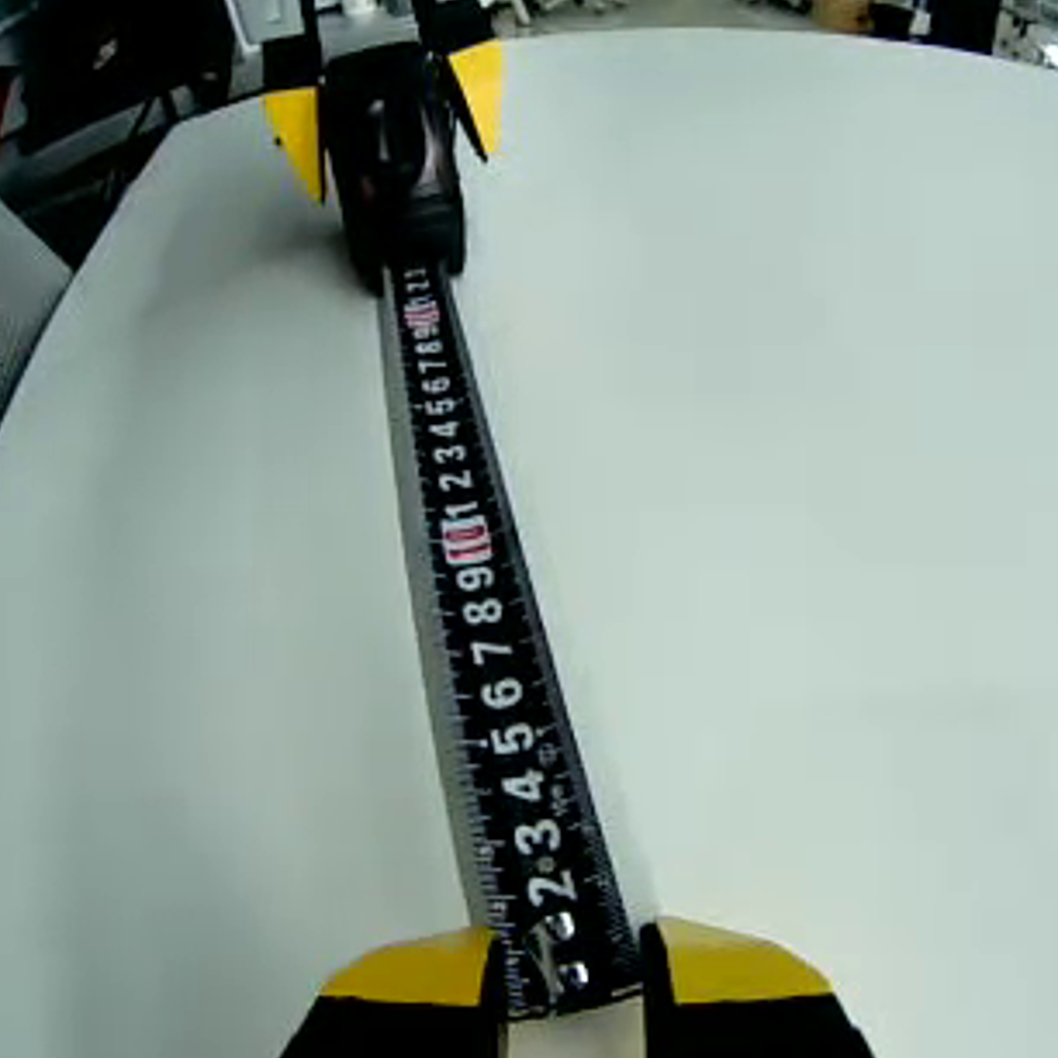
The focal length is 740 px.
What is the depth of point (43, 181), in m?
0.80
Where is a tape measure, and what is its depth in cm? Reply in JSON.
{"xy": [516, 790], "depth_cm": 13.0}
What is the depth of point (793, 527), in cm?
18.1
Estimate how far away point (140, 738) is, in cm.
15.5
